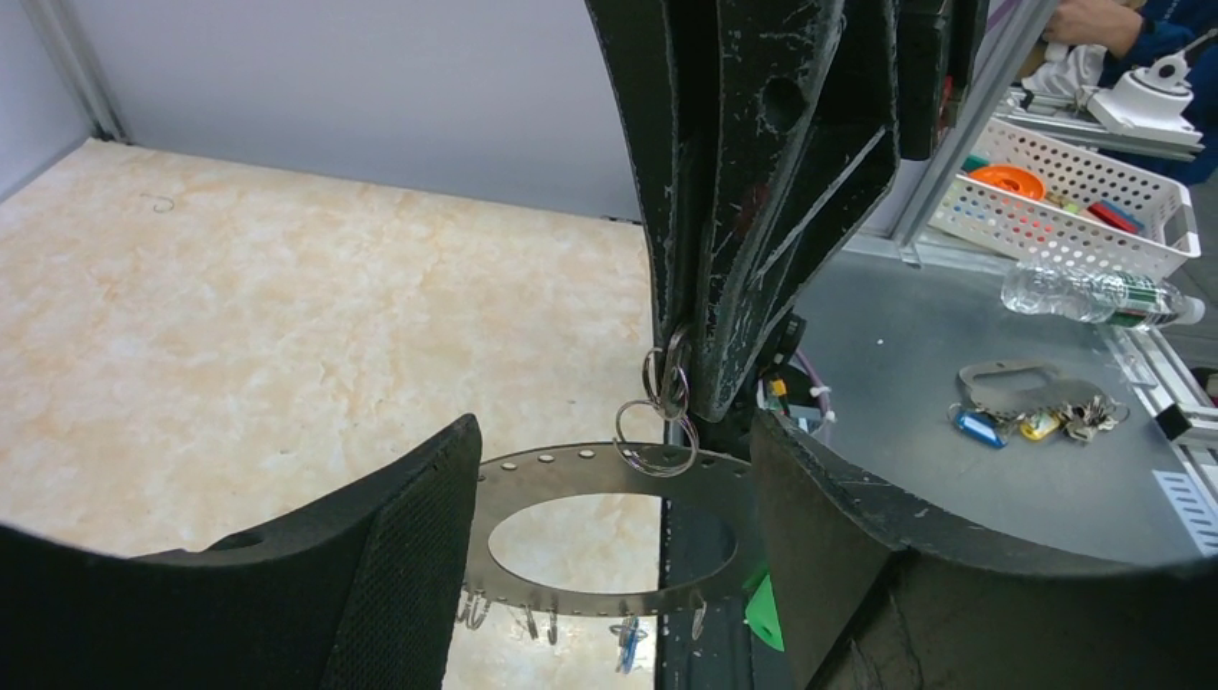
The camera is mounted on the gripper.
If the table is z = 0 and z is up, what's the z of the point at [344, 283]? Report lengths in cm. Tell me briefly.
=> Measured up from the table, the point at [344, 283] is at 0.0 cm.
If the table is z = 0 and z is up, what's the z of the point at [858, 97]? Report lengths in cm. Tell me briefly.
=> Measured up from the table, the point at [858, 97] is at 39.2 cm.
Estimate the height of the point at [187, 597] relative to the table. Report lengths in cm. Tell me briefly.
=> Measured up from the table, the point at [187, 597] is at 38.6 cm.
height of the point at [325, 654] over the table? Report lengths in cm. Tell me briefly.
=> Measured up from the table, the point at [325, 654] is at 35.9 cm.
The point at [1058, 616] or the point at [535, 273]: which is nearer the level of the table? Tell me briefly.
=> The one that's lower is the point at [535, 273].
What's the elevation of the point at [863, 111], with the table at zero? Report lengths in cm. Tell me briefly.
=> Measured up from the table, the point at [863, 111] is at 38.9 cm.
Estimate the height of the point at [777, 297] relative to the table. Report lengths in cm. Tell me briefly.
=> The point at [777, 297] is 34.3 cm above the table.
